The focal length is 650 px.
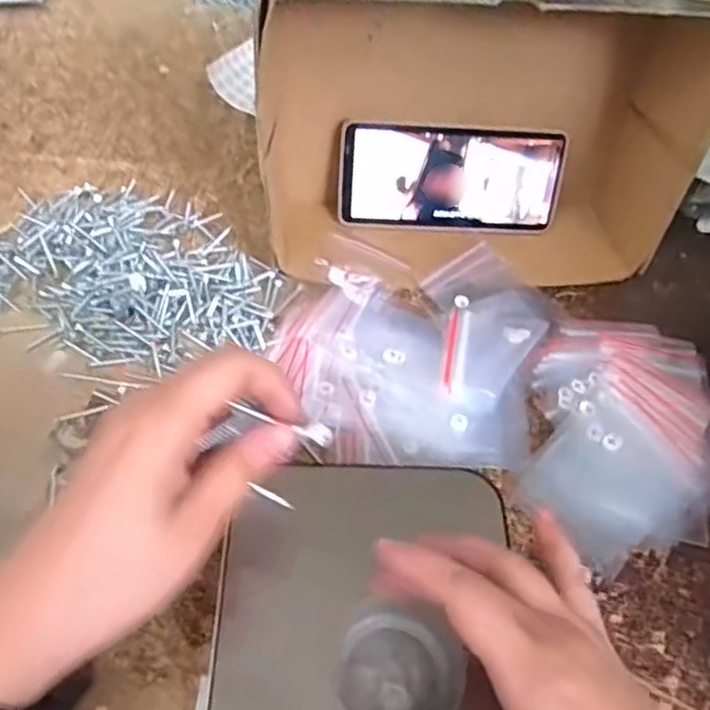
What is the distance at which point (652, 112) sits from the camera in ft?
1.496

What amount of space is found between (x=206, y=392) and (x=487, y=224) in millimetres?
332

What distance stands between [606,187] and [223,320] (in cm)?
31.4

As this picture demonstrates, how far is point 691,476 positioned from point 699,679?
115mm

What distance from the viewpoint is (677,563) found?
1.205ft

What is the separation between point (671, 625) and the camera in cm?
34.6

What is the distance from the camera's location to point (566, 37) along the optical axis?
434 millimetres

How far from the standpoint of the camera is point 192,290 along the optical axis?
1.442ft

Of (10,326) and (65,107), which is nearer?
(10,326)

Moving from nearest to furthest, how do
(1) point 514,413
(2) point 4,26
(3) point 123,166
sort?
(1) point 514,413
(3) point 123,166
(2) point 4,26

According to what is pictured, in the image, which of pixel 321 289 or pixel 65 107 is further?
pixel 65 107

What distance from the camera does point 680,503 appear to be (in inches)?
15.14

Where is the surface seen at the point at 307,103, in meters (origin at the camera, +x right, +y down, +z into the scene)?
(-0.033, -0.174, 0.453)

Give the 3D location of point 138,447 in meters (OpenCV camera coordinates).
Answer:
(-0.074, 0.031, 0.223)

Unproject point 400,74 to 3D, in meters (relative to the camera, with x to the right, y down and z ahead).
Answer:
(0.032, -0.194, 0.453)

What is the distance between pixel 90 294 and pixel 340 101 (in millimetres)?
216

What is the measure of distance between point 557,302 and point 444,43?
0.642ft

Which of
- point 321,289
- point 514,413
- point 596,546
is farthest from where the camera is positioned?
point 321,289

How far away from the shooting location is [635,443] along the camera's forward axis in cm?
40.4

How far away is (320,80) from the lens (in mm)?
444

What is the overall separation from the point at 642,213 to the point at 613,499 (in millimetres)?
218

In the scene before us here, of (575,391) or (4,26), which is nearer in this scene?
(575,391)

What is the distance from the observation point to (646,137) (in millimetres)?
469
